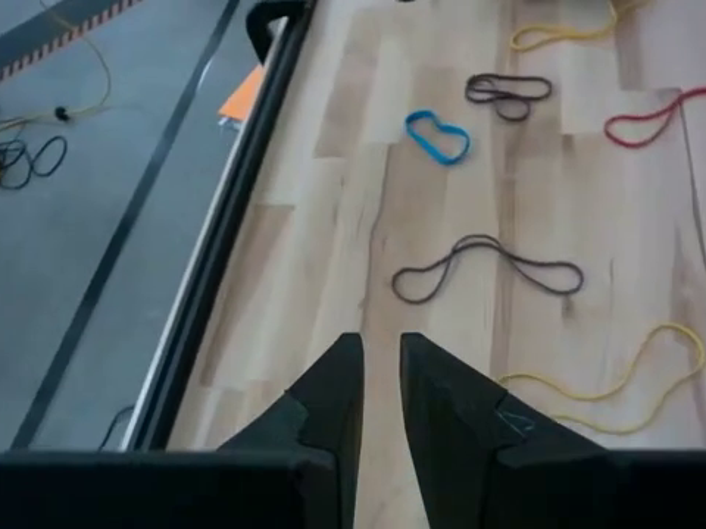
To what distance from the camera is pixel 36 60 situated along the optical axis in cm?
252.1

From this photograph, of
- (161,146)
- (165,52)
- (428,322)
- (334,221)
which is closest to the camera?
(428,322)

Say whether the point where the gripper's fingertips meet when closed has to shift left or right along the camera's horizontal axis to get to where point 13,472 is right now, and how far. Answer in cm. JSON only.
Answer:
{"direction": "left", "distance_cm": 3.2}

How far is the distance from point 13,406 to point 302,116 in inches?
61.35

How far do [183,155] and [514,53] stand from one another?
1613 mm

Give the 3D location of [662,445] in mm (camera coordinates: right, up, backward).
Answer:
(177, -104, -275)

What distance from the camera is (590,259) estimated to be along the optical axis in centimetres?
33.8

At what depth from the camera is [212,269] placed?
40.6cm

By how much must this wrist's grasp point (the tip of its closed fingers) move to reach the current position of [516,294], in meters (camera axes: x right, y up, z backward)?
(0.109, -0.001, -0.231)

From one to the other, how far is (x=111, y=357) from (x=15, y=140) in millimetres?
1431

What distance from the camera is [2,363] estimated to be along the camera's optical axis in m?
1.58

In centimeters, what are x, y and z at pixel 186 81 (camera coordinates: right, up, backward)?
(-73.2, 80.0, -205.9)

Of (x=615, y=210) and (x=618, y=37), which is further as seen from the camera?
(x=618, y=37)

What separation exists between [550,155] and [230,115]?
1.26 meters

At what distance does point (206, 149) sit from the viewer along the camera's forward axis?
1814 millimetres

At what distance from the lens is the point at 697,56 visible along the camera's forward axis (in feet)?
1.30

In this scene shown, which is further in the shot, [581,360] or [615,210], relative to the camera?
[615,210]

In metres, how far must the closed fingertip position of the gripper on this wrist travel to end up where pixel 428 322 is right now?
0.24

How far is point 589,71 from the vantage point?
1.372 feet

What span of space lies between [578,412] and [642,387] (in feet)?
0.13

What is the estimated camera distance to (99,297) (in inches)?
62.95

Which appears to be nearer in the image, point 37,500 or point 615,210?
point 37,500

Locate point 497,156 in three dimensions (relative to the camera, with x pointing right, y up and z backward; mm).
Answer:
(120, 90, -402)

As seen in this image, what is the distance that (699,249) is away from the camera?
0.32 m

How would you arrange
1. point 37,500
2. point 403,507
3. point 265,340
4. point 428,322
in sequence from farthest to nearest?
1. point 265,340
2. point 428,322
3. point 403,507
4. point 37,500

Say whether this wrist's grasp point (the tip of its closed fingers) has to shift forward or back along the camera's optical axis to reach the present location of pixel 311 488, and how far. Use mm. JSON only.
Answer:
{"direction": "back", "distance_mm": 71}

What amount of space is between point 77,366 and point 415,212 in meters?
1.48
